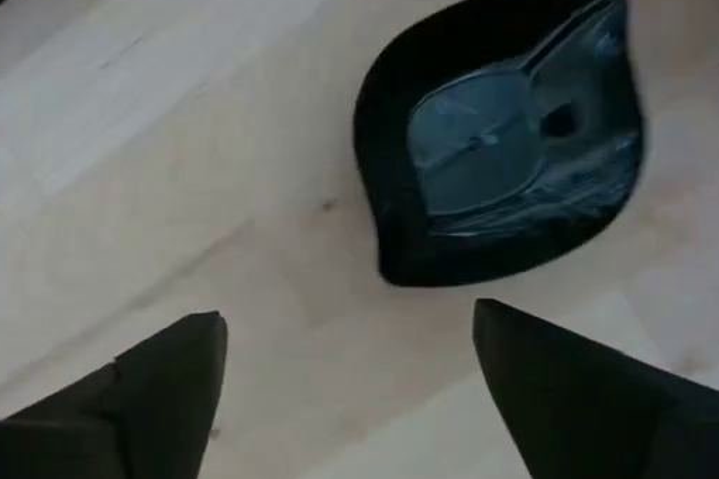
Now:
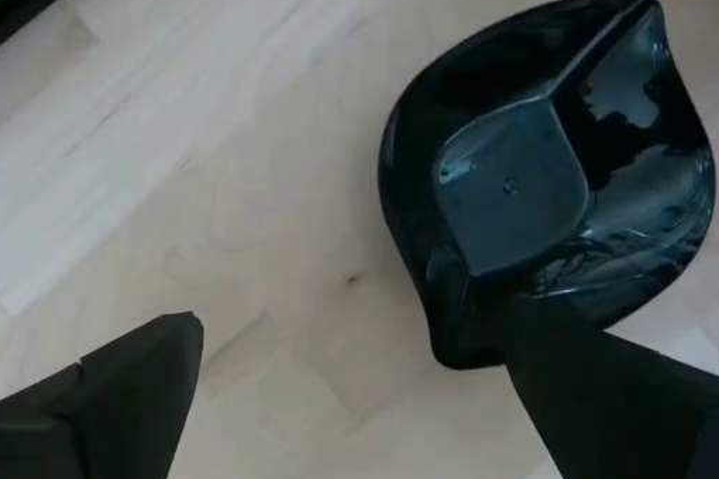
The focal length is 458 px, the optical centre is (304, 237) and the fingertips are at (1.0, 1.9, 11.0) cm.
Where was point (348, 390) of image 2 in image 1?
[309, 297]
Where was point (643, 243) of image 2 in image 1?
[552, 198]
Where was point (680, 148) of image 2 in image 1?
[612, 127]
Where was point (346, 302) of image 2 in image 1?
[317, 224]
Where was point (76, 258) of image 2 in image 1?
[101, 157]
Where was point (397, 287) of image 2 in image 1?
[360, 218]
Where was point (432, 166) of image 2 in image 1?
[407, 119]
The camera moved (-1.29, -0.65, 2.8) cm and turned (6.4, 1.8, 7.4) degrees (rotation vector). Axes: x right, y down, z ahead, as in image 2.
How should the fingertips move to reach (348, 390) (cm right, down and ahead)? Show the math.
In image 1: (309, 297)
Lens distortion: small
With the camera's turn undone = (309, 297) rotated by (-6.4, -1.8, -7.4) degrees = (306, 350)
Disparity in x = 306 - 348 = -42 px
Pixels from centre = 306 - 304 = 2 px
Depth = (focal length · move right - pixels from centre · move ahead) / disparity = (458 · (-1.29) - 2 · 2.8) / (-42) = (-590.82 - 5.6) / (-42) = -596.42 / (-42) = 14.2 cm
Right of the camera = (x - centre x) · depth / focal length = (348 - 304) · 14.2 / 458 = 1.4 cm
Down from the camera = (y - centre y) · depth / focal length = (390 - 237) · 14.2 / 458 = 4.7 cm
Offset = (right, down, depth) - fingertips = (1.4, 4.7, 14.2) - (1.0, 1.9, 11.0) = (0.4, 2.8, 3.2) cm
Between the fingers? no
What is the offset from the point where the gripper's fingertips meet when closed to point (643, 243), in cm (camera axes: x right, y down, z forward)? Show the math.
In image 1: (552, 198)
Lens distortion: small
With the camera's turn undone = (552, 198) rotated by (-6.4, -1.8, -7.4) degrees = (528, 219)
Disparity in x = 528 - 643 = -115 px
Pixels from centre = 528 - 304 = 224 px
Depth = (focal length · move right - pixels from centre · move ahead) / disparity = (458 · (-1.29) - 224 · 2.8) / (-115) = (-590.82 - 627.2) / (-115) = -1218.02 / (-115) = 10.6 cm
Right of the camera ≈ 8.0 cm
Down from the camera ≈ 0.1 cm
Offset = (right, down, depth) - fingertips = (8.0, 0.1, 10.6) - (1.0, 1.9, 11.0) = (7.0, -1.8, -0.4) cm
Between the fingers? no
